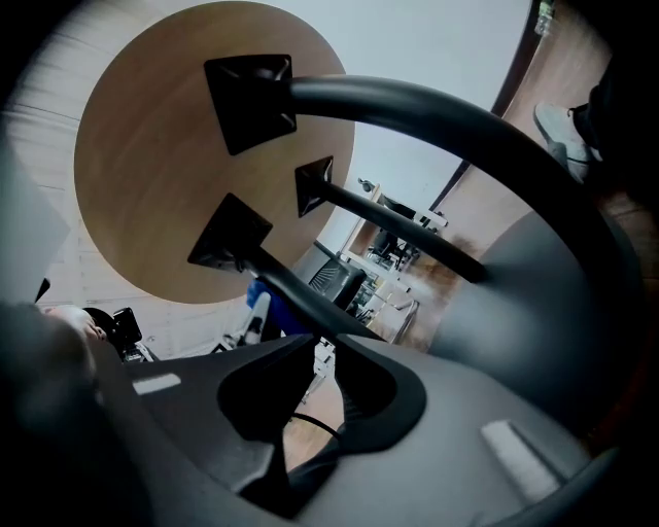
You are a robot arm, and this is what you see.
Which of the two, the spot at <317, 259> or the spot at <293, 114>, is further from the camera?
spot at <317, 259>
Check the photo: how much farther is the spot at <441, 164> than the spot at <332, 172> (millimeters)? Roughly is fine.
699
Find the depth of the spot at <183, 268>. [millimeters] Roughly is fine.
354
